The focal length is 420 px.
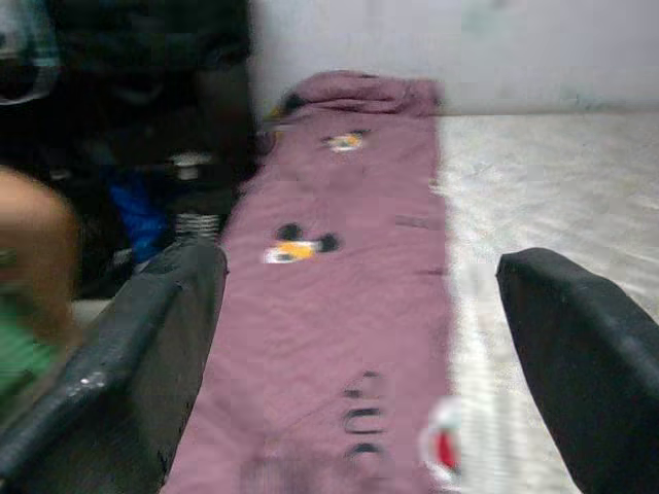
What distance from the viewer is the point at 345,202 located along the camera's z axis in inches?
34.51

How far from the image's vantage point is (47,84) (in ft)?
3.347

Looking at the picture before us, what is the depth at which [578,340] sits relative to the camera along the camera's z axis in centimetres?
7.1

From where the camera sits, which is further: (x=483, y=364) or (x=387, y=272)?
(x=387, y=272)

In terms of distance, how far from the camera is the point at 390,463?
16.99 inches

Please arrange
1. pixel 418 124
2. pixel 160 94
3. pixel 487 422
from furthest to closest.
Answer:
pixel 418 124 → pixel 160 94 → pixel 487 422

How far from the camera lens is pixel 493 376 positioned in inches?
21.10

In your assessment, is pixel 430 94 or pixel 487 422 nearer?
pixel 487 422

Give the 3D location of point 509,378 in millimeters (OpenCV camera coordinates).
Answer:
(226, 172, 531)

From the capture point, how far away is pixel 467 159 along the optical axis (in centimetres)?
105.2

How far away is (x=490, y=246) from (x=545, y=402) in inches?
28.22

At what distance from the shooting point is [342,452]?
450 mm

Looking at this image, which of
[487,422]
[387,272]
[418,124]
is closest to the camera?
[487,422]

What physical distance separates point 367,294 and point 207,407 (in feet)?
0.913

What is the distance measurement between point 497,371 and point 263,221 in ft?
1.688

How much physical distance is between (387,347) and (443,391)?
3.60 inches

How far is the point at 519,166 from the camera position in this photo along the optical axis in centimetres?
100.1

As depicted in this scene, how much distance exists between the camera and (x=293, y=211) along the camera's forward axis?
0.871m

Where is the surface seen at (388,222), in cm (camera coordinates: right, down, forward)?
(11.1, -3.8, 80.4)

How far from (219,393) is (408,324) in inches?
10.47

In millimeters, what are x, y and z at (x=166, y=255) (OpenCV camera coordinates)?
(-33, 3, 83)

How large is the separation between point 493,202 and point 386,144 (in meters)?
0.324

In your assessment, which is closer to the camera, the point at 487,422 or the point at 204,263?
the point at 204,263
